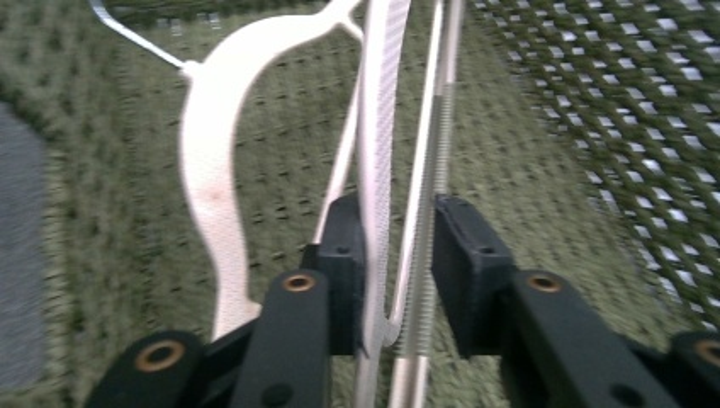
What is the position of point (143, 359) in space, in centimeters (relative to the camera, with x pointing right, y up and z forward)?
(-3.3, -2.4, 5.6)

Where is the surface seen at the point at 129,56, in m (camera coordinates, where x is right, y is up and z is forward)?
(-0.145, 0.093, 0.230)

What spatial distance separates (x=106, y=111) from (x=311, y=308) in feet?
0.584

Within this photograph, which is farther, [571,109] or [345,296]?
[571,109]

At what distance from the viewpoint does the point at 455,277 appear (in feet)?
0.277

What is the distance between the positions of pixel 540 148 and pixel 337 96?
0.133m

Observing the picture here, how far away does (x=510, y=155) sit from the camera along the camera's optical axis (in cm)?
22.7

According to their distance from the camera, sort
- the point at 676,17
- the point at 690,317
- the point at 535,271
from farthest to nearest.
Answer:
the point at 690,317 > the point at 676,17 > the point at 535,271

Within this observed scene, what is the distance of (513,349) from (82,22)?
0.228 meters

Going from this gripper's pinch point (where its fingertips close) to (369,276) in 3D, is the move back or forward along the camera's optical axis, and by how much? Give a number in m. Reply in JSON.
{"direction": "back", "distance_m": 0.023}

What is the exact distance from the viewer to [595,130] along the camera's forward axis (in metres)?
0.208

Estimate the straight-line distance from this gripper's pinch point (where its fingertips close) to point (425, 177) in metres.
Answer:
0.108

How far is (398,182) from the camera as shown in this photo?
0.212m

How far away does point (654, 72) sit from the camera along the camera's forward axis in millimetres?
171

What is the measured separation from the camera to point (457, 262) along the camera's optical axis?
3.25 inches

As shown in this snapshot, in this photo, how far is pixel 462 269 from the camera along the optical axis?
80 mm

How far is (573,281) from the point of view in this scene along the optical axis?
19.7 centimetres

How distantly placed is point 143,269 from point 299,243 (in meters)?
0.076

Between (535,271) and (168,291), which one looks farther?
(168,291)

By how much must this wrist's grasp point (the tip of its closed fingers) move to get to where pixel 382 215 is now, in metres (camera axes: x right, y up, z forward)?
(-0.004, 0.005, -0.021)

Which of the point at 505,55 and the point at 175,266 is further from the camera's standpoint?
the point at 505,55

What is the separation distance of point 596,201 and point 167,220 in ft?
0.796

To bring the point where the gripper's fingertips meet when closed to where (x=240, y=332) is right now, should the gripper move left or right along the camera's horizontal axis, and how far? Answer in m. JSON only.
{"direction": "left", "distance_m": 0.032}

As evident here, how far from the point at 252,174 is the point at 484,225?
0.492ft

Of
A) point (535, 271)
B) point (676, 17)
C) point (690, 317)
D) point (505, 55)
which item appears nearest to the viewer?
point (535, 271)

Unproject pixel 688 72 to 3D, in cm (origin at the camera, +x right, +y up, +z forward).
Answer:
(14.2, 5.7, 15.8)

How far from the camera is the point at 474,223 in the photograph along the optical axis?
0.088 metres
